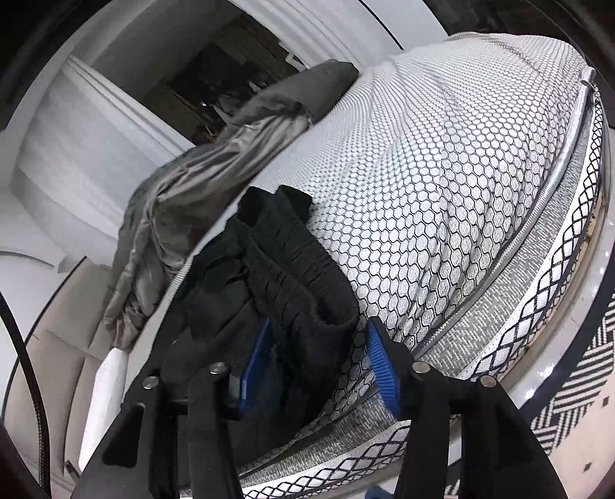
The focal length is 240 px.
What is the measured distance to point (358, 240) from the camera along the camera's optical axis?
0.610 ft

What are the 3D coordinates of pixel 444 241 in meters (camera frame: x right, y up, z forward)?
(0.081, 0.013, 0.134)

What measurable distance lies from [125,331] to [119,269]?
11.16 inches

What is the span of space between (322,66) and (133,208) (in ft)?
2.763

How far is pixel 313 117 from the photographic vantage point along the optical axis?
0.626m

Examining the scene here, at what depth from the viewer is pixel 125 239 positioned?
2.223 ft

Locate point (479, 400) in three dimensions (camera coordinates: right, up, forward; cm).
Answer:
(5.4, -4.7, 5.4)

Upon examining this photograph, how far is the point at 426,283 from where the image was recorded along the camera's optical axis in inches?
5.24

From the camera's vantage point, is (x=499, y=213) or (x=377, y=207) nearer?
(x=499, y=213)

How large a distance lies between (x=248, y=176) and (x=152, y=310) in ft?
2.088

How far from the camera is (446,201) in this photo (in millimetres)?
142

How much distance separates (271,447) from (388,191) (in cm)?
22.6

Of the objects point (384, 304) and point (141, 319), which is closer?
point (384, 304)

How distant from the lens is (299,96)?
592 mm

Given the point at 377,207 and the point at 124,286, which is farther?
the point at 124,286

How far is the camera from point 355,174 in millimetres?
255

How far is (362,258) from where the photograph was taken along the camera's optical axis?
0.571ft
